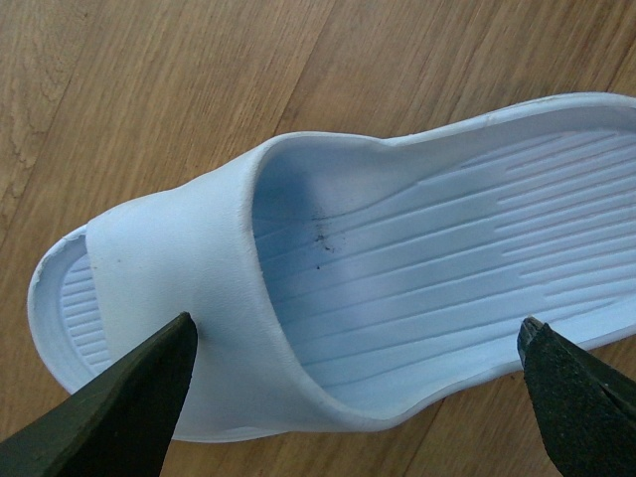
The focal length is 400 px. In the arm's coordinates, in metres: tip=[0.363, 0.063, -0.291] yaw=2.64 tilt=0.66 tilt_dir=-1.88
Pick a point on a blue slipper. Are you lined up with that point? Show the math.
Blue slipper: at (397, 267)
Where the gripper would land if lowered straight down: (356, 315)
Offset right in the image ≈ 0.015 m
Offset up in the image ≈ 0.017 m
Image right, in the arm's axes = (cos(yaw), sin(yaw)) = (cos(2.64), sin(2.64)) = (-0.877, 0.481)
Image up, in the arm's axes = (-sin(yaw), cos(yaw)) = (-0.481, -0.877)
Move = offset right · image right + offset up · image up = 0.015 · (-0.877, 0.481) + 0.017 · (-0.481, -0.877) = (-0.021, -0.008) m
Target = tip + move = (0.363, 0.063) + (-0.021, -0.008) = (0.342, 0.055) m
Distance to move = √((-0.021)² + (-0.008)²) = 0.022 m
Lined up (within 0.02 m)? 0.022 ≥ 0.02, so no
